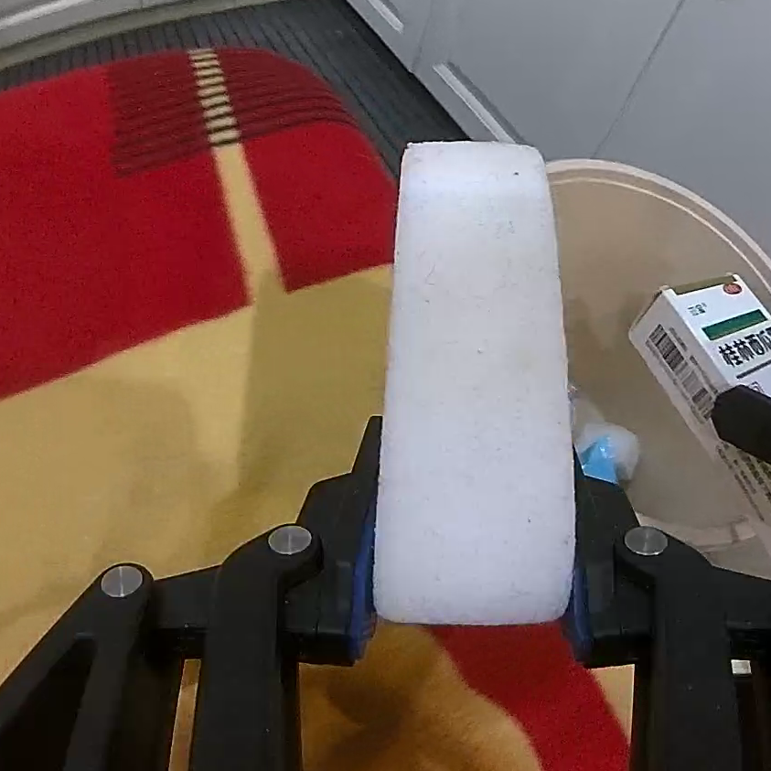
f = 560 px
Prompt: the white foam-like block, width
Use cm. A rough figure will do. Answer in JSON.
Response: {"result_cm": 3}

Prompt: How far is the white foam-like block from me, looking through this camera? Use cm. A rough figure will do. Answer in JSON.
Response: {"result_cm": 8}

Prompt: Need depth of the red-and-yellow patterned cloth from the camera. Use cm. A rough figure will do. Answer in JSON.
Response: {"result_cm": 15}

